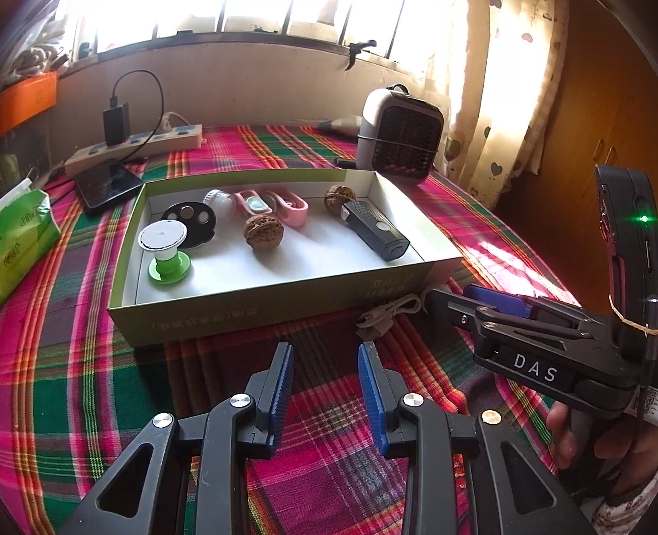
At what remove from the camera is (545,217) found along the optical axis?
2.400 ft

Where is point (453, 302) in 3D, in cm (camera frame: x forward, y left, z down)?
(14.8, -7.7, 2.1)

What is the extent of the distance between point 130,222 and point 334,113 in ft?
1.863

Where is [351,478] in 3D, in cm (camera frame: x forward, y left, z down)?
(9.6, -1.1, 10.1)

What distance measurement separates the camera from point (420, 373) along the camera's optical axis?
14.8cm

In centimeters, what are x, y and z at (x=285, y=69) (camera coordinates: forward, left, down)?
(44.7, 9.1, -43.5)

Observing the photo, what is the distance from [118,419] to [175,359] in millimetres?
51

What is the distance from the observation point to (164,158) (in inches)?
12.00

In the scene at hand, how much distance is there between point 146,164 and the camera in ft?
0.941

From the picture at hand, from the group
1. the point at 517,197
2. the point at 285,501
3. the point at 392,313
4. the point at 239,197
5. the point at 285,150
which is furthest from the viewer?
the point at 517,197

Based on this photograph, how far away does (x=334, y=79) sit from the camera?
50.3 centimetres

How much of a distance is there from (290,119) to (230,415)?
613 mm

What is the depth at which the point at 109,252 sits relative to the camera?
0.534ft

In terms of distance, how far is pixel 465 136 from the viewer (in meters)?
0.453

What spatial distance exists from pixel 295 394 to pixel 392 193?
213mm

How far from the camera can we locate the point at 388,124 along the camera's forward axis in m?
0.293

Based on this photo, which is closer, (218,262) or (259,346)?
(259,346)

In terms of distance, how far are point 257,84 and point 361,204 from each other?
434 millimetres

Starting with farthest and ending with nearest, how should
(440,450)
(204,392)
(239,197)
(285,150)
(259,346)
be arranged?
1. (285,150)
2. (239,197)
3. (259,346)
4. (204,392)
5. (440,450)

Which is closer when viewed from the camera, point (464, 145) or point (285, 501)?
point (285, 501)

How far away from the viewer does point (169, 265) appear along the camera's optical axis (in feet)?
0.500

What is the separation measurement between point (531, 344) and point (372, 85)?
2.237 feet

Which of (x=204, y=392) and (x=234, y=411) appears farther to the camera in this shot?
(x=204, y=392)
